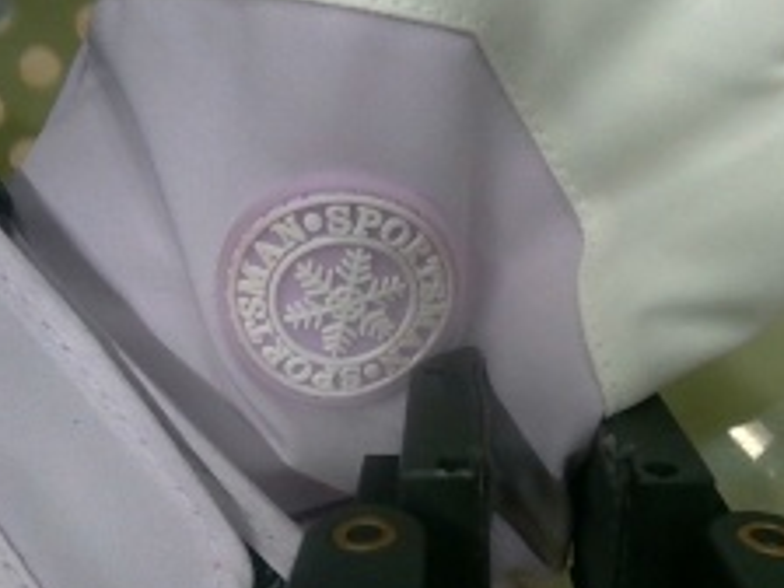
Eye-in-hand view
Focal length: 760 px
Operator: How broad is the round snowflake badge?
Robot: 2.5 cm
